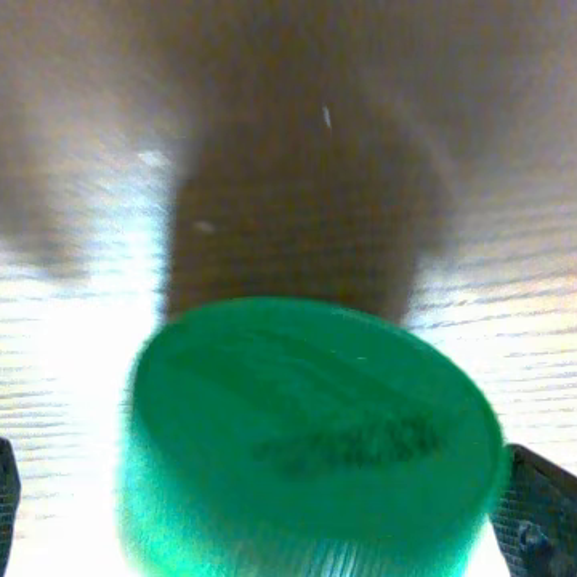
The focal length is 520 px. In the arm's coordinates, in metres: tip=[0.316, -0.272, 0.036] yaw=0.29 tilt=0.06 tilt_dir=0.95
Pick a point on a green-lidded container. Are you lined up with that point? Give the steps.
Green-lidded container: at (343, 451)
Going straight down, the gripper lands at: (246, 362)
Gap right in the picture ~ 0.014 m
Gap up in the picture ~ 0.012 m (measured in the arm's xy plane; from this camera angle, the point appears below the landing spot)
Picture right, in the arm's axes = (cos(yaw), sin(yaw)) = (cos(0.29), sin(0.29)) = (0.958, 0.286)
Picture up, in the arm's axes = (-sin(yaw), cos(yaw)) = (-0.286, 0.958)
Move = gap right * picture right + gap up * picture up = 0.014 * (0.958, 0.286) + 0.012 * (-0.286, 0.958) = (0.010, 0.015) m
Target = tip + move = (0.316, -0.272) + (0.010, 0.015) = (0.326, -0.257) m
Distance to move = sqrt(0.010**2 + 0.015**2) = 0.018 m
Lined up (within 0.02 m)? 0.018 < 0.02, so yes
